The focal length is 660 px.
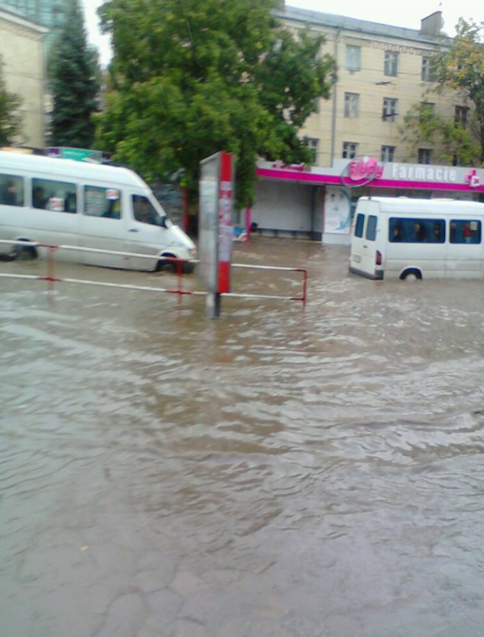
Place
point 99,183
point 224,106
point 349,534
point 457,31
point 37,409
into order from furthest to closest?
point 457,31 > point 224,106 > point 99,183 > point 37,409 > point 349,534

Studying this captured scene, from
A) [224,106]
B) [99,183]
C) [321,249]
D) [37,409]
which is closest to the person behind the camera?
[37,409]

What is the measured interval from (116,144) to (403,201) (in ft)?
38.4

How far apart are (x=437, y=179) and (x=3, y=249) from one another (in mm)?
25058

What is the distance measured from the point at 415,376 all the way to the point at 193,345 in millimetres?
2958

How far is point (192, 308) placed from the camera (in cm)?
1160

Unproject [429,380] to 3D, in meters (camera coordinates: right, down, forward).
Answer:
(2.29, 0.75, 8.01)

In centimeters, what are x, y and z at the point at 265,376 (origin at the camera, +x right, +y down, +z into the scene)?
(27, 68, 777)

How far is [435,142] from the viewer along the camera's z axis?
38.1m

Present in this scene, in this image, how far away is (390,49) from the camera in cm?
3709

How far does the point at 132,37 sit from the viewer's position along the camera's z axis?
867 inches

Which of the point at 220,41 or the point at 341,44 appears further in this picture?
the point at 341,44

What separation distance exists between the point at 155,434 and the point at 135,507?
133 centimetres

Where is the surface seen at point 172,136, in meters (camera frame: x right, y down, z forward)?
(-2.30, -6.02, 21.75)

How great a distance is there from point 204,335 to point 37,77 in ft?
76.8

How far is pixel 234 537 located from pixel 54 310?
24.2 ft

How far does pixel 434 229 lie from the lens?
57.0ft

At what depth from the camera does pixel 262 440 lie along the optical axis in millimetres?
5750

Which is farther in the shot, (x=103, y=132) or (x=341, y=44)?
(x=341, y=44)

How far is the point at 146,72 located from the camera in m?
23.0

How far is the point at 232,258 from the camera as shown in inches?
867

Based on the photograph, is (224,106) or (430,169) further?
(430,169)

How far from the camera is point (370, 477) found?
5.12 m
